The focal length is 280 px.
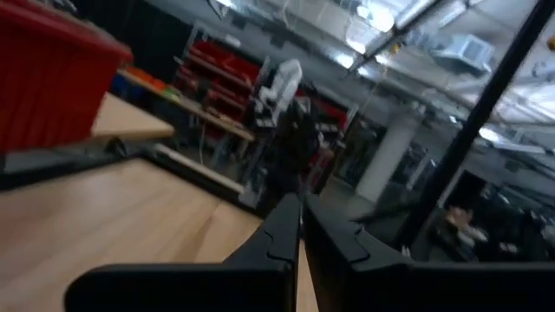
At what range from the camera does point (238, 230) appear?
2.033ft

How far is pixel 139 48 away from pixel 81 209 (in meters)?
4.681

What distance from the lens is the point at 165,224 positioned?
50.7 centimetres

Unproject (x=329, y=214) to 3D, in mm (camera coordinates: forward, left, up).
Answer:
(84, -15, -17)

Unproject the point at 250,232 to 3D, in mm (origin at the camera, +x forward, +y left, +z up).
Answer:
(636, 66, -167)

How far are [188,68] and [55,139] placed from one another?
3.800 metres

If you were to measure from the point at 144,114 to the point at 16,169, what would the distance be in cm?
63.0

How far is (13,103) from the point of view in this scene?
1.190 ft

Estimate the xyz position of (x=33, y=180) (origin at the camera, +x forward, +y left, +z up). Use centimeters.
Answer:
(43.2, 38.4, -3.4)

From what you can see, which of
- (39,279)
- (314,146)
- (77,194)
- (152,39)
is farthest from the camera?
(152,39)

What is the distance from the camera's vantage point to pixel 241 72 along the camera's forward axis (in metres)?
3.887

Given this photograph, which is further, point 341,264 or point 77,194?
point 77,194

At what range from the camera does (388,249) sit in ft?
0.212

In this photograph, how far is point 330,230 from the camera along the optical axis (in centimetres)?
7.3

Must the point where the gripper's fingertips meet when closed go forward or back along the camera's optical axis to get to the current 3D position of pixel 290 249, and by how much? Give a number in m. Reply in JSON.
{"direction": "back", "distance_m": 0.045}

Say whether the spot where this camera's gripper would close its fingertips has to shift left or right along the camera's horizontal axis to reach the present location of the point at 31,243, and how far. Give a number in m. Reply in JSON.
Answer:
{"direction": "left", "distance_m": 0.309}

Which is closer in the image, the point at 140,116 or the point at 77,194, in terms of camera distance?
the point at 77,194

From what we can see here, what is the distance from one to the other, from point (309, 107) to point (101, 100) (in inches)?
16.79

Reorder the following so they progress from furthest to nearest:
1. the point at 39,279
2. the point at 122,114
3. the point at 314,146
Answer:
the point at 122,114
the point at 314,146
the point at 39,279

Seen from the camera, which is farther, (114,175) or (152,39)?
(152,39)

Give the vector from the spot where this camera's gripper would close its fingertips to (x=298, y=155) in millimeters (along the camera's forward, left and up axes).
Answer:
(529, -34, 27)

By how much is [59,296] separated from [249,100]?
370.7 cm

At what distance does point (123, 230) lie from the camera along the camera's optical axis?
0.434 metres

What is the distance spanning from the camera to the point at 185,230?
0.520 metres

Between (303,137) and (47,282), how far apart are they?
45.3cm

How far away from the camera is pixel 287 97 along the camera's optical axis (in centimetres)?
248.8

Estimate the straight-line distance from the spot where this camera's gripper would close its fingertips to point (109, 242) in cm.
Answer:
39.7
